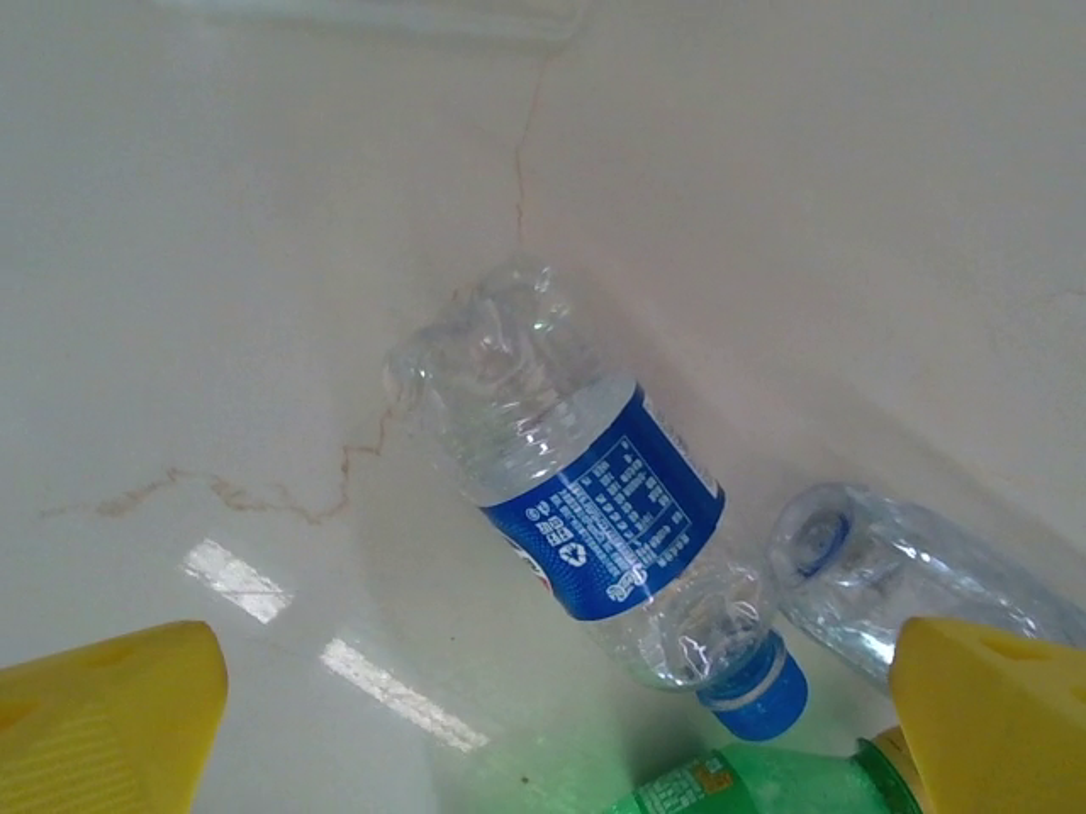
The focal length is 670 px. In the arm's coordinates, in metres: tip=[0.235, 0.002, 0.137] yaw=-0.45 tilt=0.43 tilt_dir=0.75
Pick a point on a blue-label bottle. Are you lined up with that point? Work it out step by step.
Blue-label bottle: at (594, 511)
Going straight down, the gripper lands at: (503, 531)
Gap right in the image ~ 0.021 m
Gap up in the image ~ 0.006 m
Image right, in the arm's axes = (cos(yaw), sin(yaw)) = (cos(-0.45), sin(-0.45)) = (0.900, -0.435)
Image up, in the arm's axes = (-sin(yaw), cos(yaw)) = (0.435, 0.900)
Move = gap right * image right + gap up * image up = 0.021 * (0.900, -0.435) + 0.006 * (0.435, 0.900) = (0.022, -0.004) m
Target = tip + move = (0.235, 0.002) + (0.022, -0.004) = (0.257, -0.002) m
Length of the move = sqrt(0.022**2 + (-0.004)**2) = 0.022 m
Lined up (within 0.02 m)? 0.022 >= 0.02, so no
